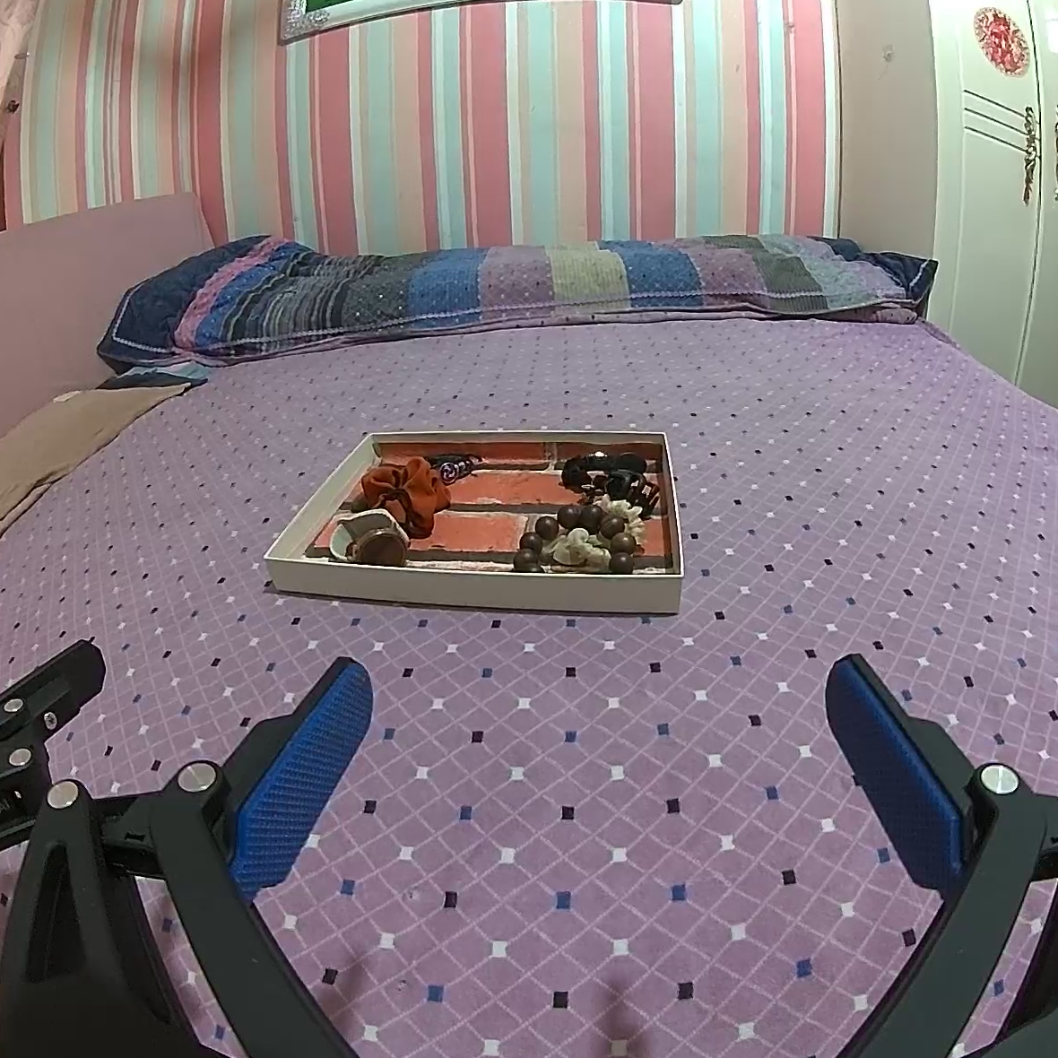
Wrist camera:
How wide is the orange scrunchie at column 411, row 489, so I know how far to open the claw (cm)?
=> It measures about 5.5 centimeters.
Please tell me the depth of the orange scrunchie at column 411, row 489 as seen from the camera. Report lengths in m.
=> 0.470 meters.
